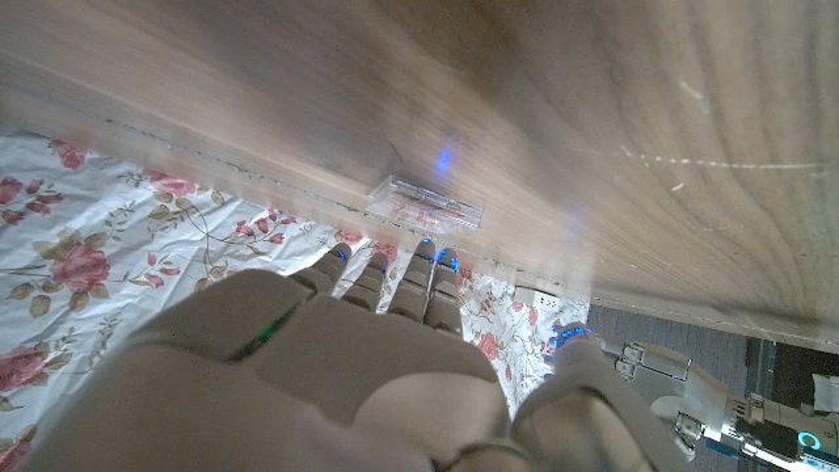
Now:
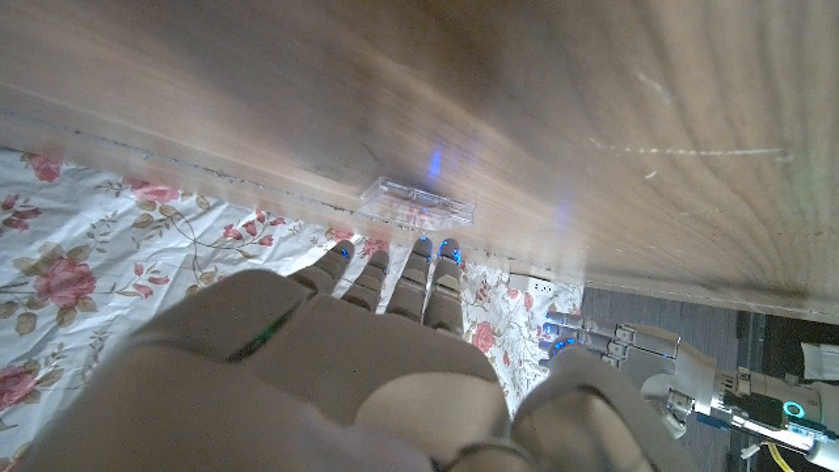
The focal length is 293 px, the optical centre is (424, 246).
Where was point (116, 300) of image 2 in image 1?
[127, 288]
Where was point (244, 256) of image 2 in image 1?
[254, 252]
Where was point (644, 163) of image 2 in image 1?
[673, 174]
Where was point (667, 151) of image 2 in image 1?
[699, 162]
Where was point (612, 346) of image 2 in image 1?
[620, 365]
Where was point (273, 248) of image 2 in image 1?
[283, 246]
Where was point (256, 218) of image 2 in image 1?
[268, 216]
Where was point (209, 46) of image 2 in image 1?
[256, 39]
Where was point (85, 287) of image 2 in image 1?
[99, 274]
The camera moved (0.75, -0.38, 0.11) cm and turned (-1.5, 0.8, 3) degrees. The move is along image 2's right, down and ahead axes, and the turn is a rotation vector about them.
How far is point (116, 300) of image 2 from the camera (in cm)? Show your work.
In image 1: (127, 288)
Lens distortion: small
With the camera's turn undone = (127, 288) rotated by (1.5, -0.8, -3) degrees = (122, 296)
Shift in x = 122 - 116 = 6 px, too small to triangulate
Depth by eye ≈ 42.2 cm
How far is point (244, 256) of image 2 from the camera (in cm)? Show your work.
In image 1: (254, 252)
Lens distortion: small
With the camera's turn undone = (254, 252) rotated by (1.5, -0.8, -3) degrees = (249, 253)
Shift in x = 249 - 244 = 5 px, too small to triangulate
Depth by eye ≈ 50.9 cm
